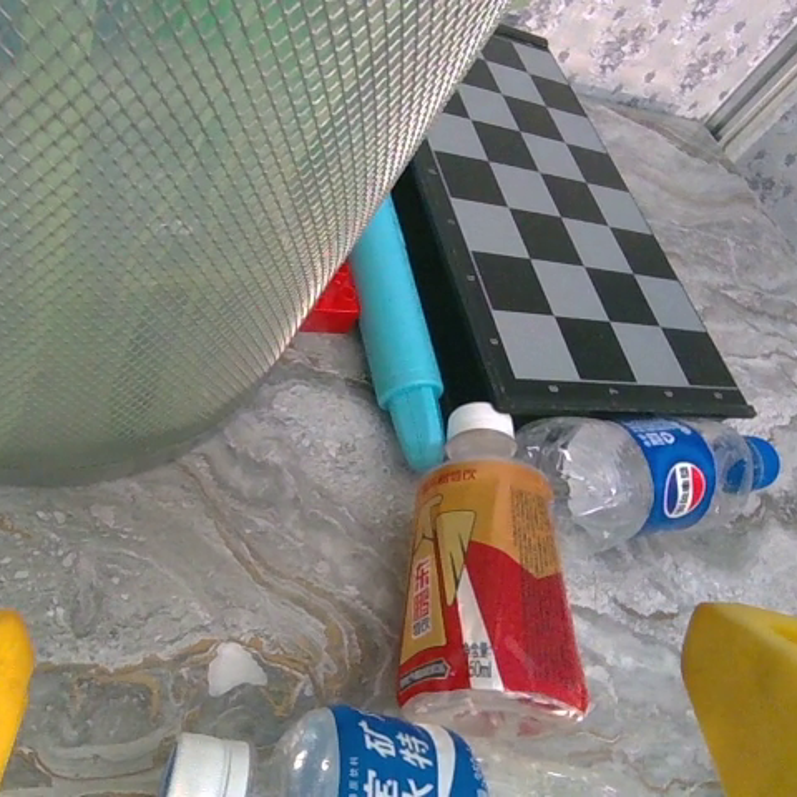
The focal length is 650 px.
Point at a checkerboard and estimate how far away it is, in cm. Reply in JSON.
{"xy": [580, 322], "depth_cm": 34.8}
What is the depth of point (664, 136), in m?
0.62
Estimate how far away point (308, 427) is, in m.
0.30
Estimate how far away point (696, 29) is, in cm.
60.7
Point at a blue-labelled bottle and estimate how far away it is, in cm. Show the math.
Position in the image: (628, 480)
Endpoints: (648, 419), (648, 533)
Apparent size = 533 − 419 = 114 px
Physical size ≈ 5.4 cm
Depth = focal length × physical size / apparent size = 650 × 5.4 / 114 = 30.8 cm
